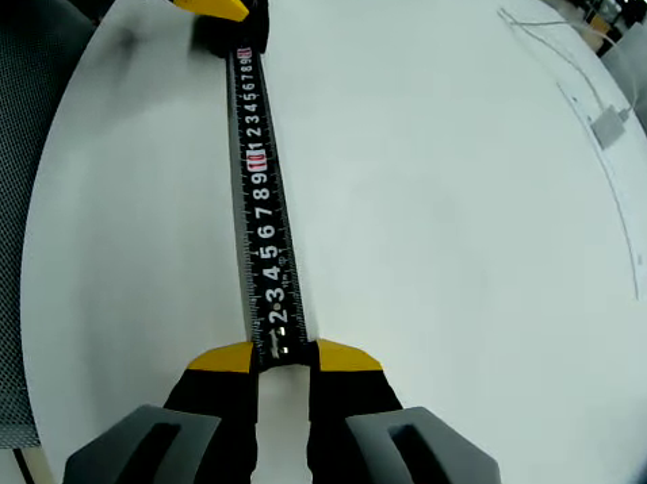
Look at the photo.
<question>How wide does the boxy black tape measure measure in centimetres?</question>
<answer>Probably around 2.3 cm.</answer>
